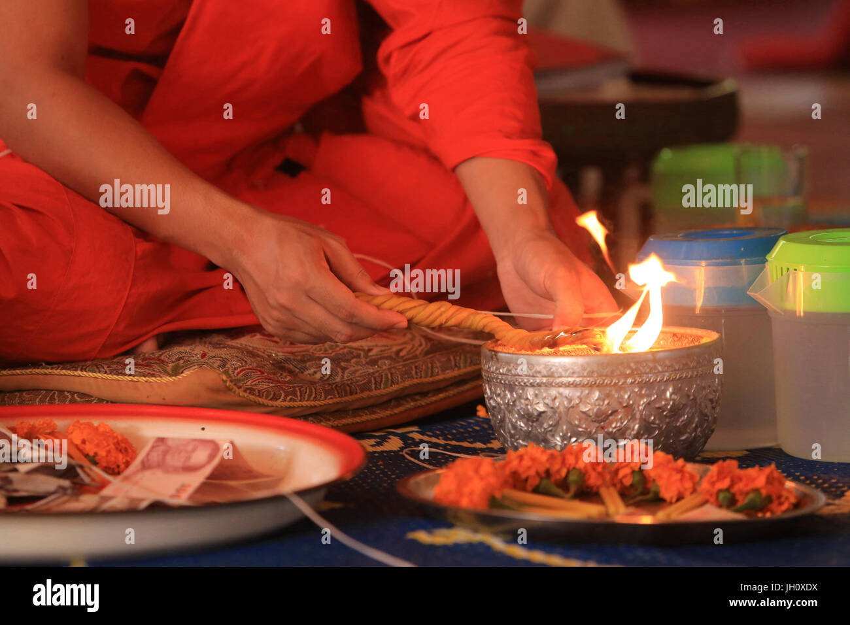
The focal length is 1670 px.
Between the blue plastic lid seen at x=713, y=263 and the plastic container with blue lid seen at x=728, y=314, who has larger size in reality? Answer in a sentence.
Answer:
The bigger one is the plastic container with blue lid.
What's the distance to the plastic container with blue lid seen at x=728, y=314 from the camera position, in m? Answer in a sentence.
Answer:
The camera is 1.30 m from the plastic container with blue lid seen at x=728, y=314.
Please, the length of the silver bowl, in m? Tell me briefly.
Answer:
Approximately 0.17 m.
